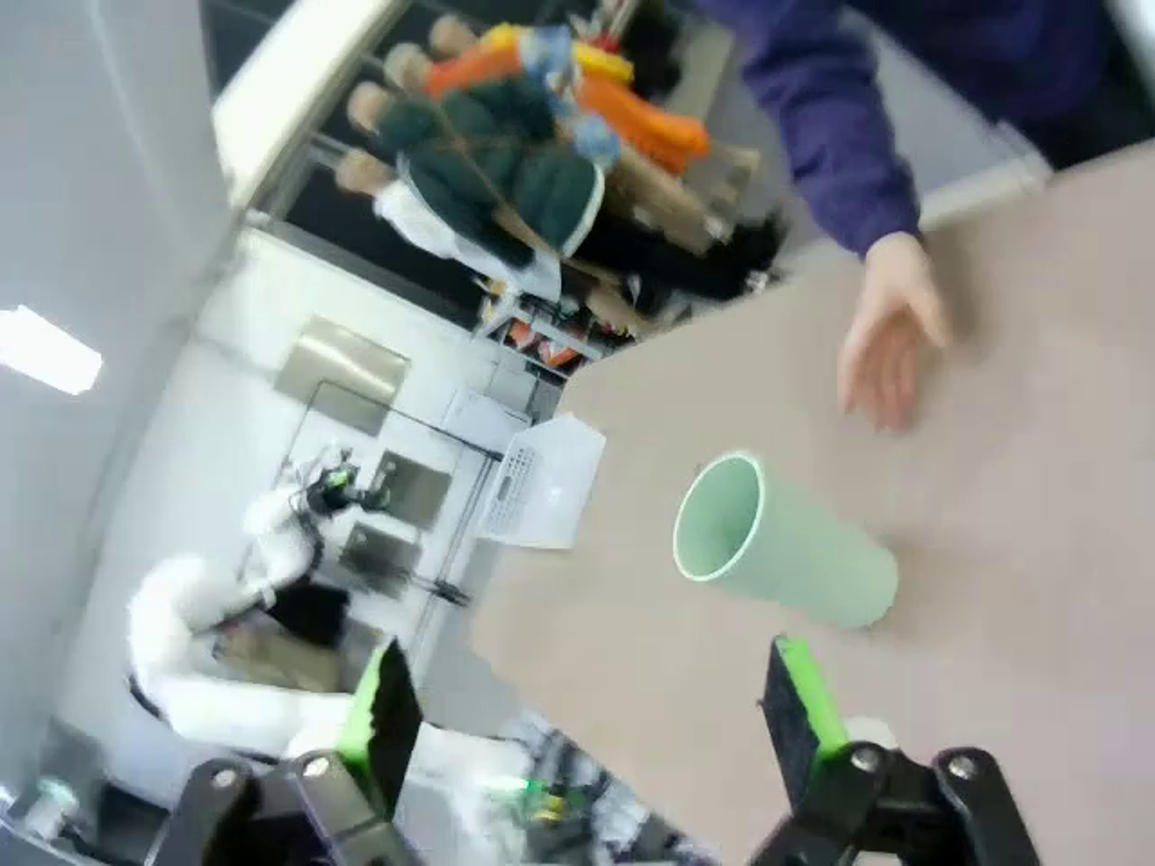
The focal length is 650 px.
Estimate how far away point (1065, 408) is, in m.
0.356
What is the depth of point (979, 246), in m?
0.470
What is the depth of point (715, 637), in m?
0.601
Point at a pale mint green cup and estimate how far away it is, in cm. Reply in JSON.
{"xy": [771, 540], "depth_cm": 37.3}
